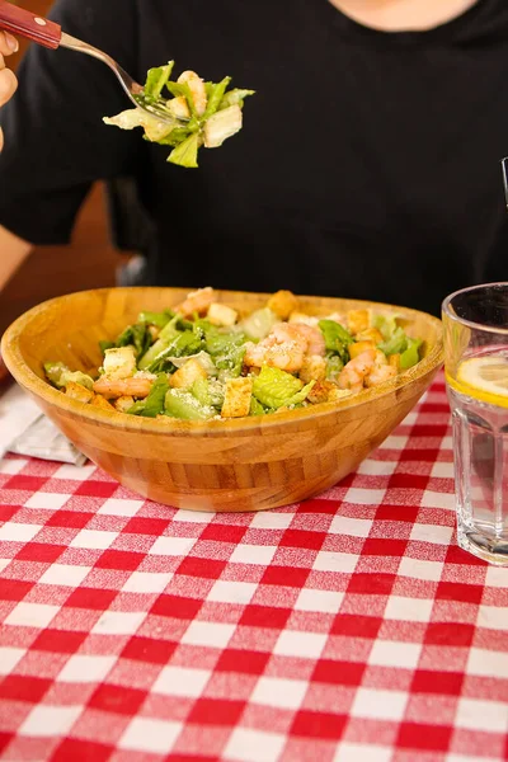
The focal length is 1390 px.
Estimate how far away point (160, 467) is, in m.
0.795
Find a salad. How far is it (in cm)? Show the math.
Pixel: (240, 361)
Endpoints: (47, 376), (421, 343)
Size in the image = sqrt((421 - 47)**2 + (376 - 343)**2) = 375 px
Physical size ~ 23.4 cm
Depth = focal length * physical size / size in the image = 1390 * 23.4 / 375 = 86.7 cm
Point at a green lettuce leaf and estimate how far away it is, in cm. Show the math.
Pixel: (276, 387)
Endpoints: (253, 387), (302, 386)
Size in the image = sqrt((302 - 253)**2 + (387 - 386)**2) = 49 px
Physical size ~ 2.9 cm
Depth = focal length * physical size / size in the image = 1390 * 2.9 / 49 = 82.3 cm
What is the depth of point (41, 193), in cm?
115.3
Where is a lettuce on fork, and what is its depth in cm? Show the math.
Pixel: (187, 113)
Endpoints: (104, 117), (241, 112)
Size in the image = sqrt((241 - 104)**2 + (117 - 112)**2) = 137 px
Physical size ~ 9.0 cm
Depth = focal length * physical size / size in the image = 1390 * 9.0 / 137 = 91.3 cm
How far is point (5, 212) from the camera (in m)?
1.139
